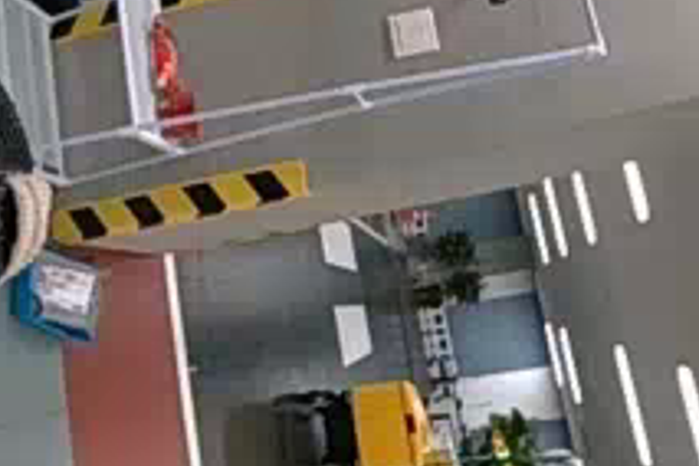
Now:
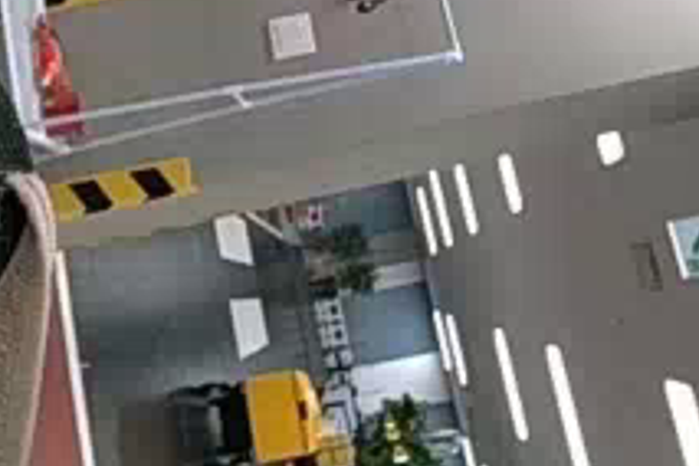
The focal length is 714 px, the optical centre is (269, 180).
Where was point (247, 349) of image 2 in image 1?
[351, 357]
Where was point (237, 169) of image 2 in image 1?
[356, 172]
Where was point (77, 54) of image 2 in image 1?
[192, 54]
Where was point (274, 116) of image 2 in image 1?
[395, 116]
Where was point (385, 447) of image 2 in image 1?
[493, 465]
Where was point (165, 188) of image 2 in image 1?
[280, 191]
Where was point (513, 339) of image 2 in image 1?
[636, 358]
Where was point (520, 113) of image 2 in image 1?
[667, 113]
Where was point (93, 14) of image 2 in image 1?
[207, 14]
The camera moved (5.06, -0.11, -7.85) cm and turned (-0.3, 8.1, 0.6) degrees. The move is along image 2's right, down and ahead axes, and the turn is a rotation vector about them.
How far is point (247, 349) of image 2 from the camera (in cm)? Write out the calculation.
Same point in image 1: (351, 357)
Lens distortion: small
Without the rotation = (351, 357) rotated by (0.3, -8.1, -0.6) degrees = (251, 352)
Disparity in x = 251 - 247 = 4 px, too small to triangulate
Depth ~ 699.4 cm
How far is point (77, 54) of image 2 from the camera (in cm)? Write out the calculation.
Same point in image 1: (192, 54)
Lens distortion: small
Without the rotation = (192, 54) rotated by (0.3, -8.1, -0.6) degrees = (86, 48)
Disparity in x = 86 - 77 = 9 px, too small to triangulate
Depth ~ 213.3 cm
